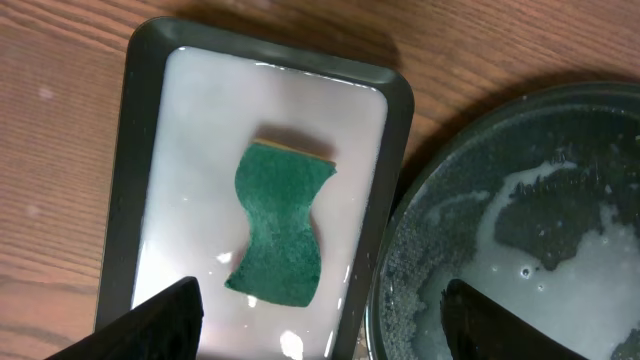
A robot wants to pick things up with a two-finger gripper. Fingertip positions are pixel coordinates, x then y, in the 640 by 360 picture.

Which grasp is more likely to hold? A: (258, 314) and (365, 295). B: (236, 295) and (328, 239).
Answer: B

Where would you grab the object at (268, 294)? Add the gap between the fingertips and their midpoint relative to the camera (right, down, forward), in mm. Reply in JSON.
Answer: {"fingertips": [[228, 214], [331, 228]], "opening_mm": 81, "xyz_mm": [-33, 32, 254]}

